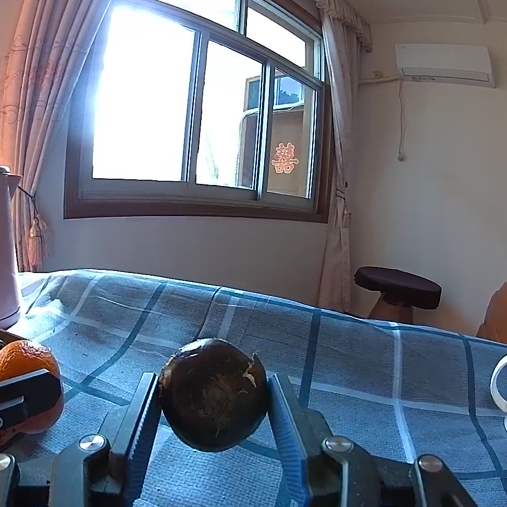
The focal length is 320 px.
### which direction in depth does the dark fruit near (213, 400) travel to get to the cloth near (365, 367): farther from the camera or closer to it?
A. closer B. farther
B

### width of the dark fruit near (213, 400) more than 6 cm?
A. No B. Yes
A

### Taking the cloth near (365, 367) as reference, does the dark fruit near (213, 400) lie to the right or left of it in the picture?
A. left B. right
A

